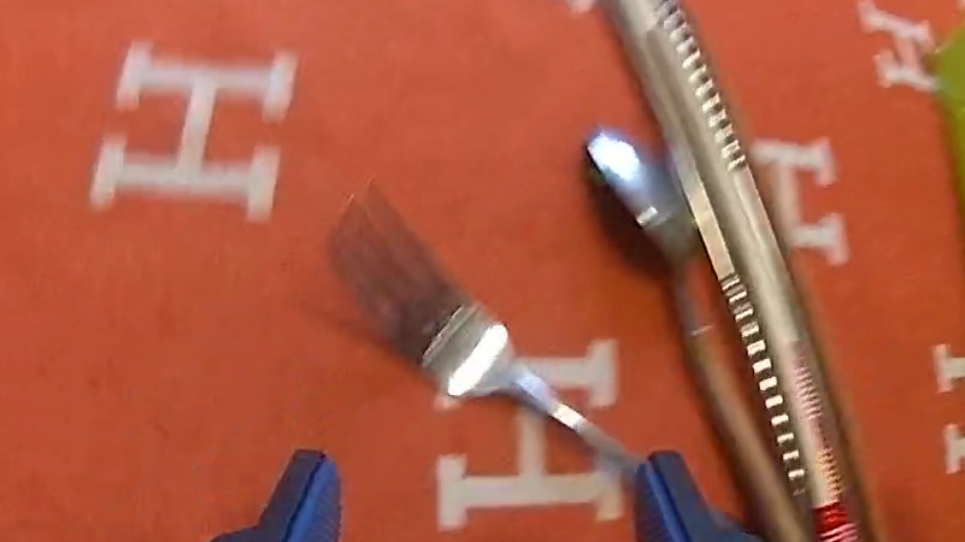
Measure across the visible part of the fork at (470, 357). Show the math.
Physical size: about 2.1 cm
Endpoints: (438, 388), (503, 326)
Apparent size = sqrt((503 - 438)^2 + (388 - 326)^2) = 90 px
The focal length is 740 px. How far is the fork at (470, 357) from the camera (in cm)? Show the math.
Depth = focal length * physical size / apparent size = 740 * 2.1 / 90 = 17.3 cm
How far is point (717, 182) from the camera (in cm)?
20.4
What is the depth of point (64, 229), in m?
0.15
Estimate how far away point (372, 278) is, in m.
0.17
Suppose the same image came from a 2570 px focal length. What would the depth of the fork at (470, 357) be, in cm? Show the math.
Depth = focal length * physical size / apparent size = 2570 * 2.1 / 90 = 60.0 cm
